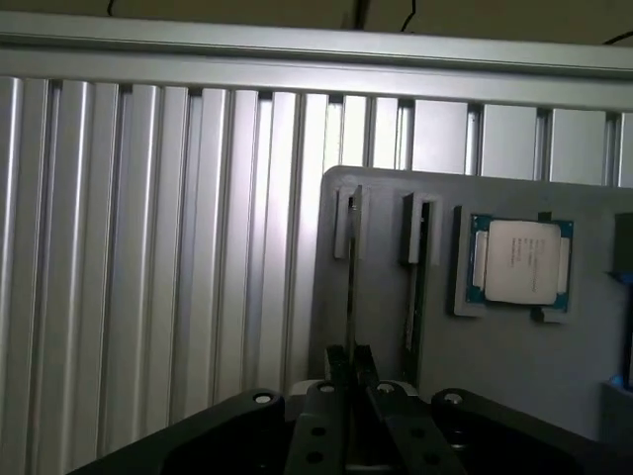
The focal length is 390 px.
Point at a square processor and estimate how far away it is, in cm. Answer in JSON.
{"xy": [518, 260], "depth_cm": 19.8}
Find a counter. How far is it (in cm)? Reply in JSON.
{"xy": [149, 257], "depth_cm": 21.9}
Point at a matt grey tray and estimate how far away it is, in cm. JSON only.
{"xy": [496, 386], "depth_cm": 21.1}
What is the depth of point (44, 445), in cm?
21.8
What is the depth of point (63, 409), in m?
0.22
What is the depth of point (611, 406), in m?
0.20
